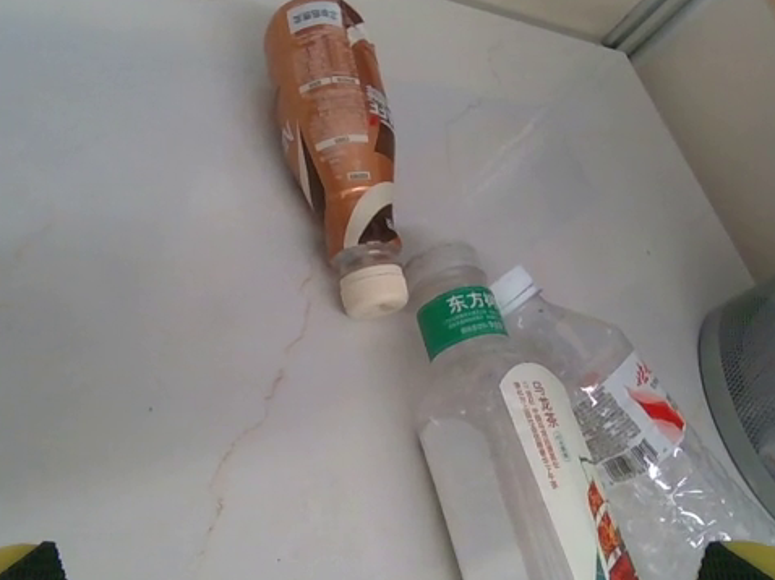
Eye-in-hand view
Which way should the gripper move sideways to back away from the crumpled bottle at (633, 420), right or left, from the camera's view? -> Left
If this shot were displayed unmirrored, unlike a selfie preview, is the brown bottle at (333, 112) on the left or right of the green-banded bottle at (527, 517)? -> Left
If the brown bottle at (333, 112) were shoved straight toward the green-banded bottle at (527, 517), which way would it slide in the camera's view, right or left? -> Right
